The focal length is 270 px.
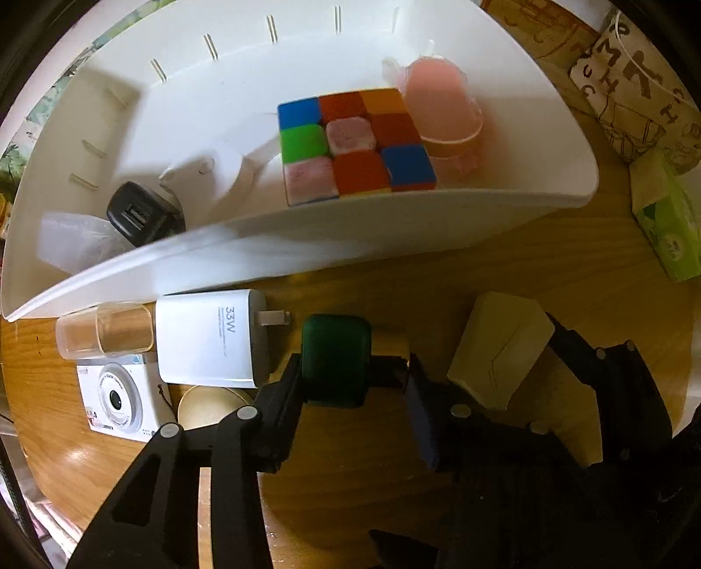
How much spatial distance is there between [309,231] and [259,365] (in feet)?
0.256

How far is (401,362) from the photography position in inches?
4.09

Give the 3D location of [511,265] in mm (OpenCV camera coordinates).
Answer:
(95, -16, 139)

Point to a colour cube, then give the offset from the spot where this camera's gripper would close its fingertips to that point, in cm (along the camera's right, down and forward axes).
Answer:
(350,144), offset (0.0, -8.9, -4.3)

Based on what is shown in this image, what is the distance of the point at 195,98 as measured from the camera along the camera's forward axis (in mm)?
151

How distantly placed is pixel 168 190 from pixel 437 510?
257mm

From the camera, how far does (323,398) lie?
0.098 m

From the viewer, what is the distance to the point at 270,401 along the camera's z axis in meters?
0.082

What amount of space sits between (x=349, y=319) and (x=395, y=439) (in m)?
0.078

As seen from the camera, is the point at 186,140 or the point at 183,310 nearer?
the point at 183,310

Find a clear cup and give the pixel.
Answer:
(105,335)

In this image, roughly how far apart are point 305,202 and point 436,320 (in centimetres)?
9.0

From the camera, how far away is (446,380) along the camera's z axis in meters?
0.132

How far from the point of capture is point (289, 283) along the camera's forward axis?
5.38 inches

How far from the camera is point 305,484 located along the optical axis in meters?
0.125

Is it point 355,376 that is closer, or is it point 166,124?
point 355,376

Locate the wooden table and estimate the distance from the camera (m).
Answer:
(504, 280), 0.138 m

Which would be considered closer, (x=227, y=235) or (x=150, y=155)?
(x=227, y=235)

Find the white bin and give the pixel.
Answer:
(350, 245)

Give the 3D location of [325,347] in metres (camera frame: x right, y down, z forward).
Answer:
(-0.009, 0.020, 0.098)

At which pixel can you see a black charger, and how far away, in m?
(140, 214), 0.089 m

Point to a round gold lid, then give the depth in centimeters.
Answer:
(210, 407), 11.6 centimeters

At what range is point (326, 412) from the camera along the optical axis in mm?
130
